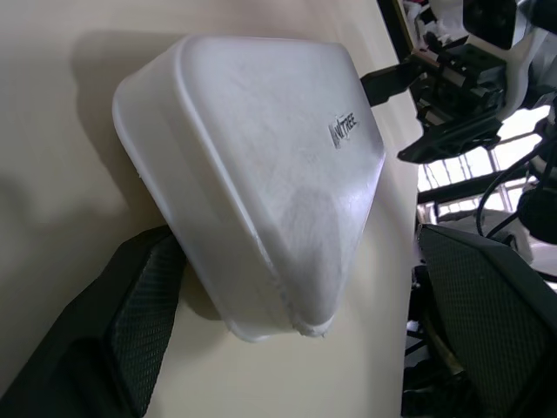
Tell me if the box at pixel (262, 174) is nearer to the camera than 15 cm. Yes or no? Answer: yes
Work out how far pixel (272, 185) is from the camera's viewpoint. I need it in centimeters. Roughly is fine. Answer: 8 cm.
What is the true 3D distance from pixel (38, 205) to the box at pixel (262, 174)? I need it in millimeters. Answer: roughly 47 mm
